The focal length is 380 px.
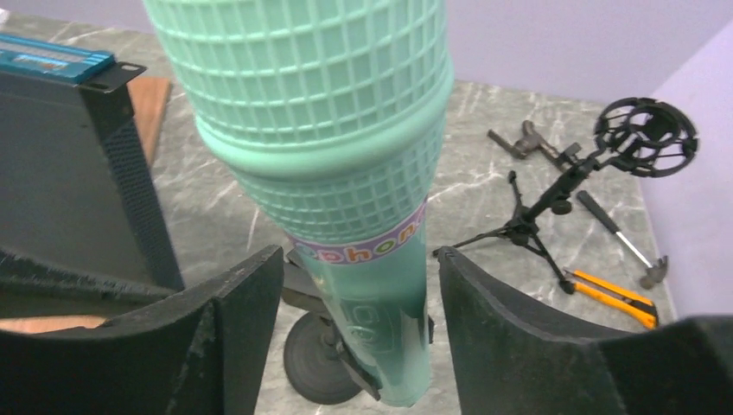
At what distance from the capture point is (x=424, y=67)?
6.6 cm

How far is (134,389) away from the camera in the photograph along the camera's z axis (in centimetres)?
5.9

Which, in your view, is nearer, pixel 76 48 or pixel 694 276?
pixel 76 48

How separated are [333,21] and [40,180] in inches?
13.11

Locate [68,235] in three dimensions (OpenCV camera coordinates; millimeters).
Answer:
(-264, 26, 321)

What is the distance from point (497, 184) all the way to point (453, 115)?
145 millimetres

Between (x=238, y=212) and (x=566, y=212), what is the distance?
1.350 ft

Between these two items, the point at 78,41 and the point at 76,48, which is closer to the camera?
the point at 76,48

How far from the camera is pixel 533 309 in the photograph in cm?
8.3

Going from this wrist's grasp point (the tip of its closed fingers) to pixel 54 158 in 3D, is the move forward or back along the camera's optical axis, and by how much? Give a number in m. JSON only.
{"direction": "forward", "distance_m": 0.115}

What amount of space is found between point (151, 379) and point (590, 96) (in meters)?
0.800

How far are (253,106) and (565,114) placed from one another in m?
0.728

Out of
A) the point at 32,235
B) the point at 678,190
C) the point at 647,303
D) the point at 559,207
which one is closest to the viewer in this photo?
the point at 32,235

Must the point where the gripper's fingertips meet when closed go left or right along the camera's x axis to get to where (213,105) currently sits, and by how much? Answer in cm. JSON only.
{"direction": "left", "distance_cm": 2.2}

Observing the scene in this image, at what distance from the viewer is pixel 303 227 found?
8.7cm

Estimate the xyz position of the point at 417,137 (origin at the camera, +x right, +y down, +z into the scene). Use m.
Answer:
(0.009, -0.013, 0.072)

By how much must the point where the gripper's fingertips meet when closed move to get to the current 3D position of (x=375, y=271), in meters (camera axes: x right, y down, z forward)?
(0.006, 0.000, -0.043)

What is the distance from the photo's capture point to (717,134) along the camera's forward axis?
0.533 meters

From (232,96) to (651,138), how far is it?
465 mm

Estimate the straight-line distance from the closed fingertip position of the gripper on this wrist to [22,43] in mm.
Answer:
272

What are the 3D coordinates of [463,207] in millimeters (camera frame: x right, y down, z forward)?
(135, 3, 562)

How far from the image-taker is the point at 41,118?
243 millimetres

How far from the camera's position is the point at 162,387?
0.219ft

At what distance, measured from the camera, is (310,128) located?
6.5 cm

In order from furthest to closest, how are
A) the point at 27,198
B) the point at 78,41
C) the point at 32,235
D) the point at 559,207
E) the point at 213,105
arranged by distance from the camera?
the point at 78,41
the point at 559,207
the point at 32,235
the point at 27,198
the point at 213,105

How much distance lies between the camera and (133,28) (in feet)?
2.113

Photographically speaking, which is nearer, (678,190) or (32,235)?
(32,235)
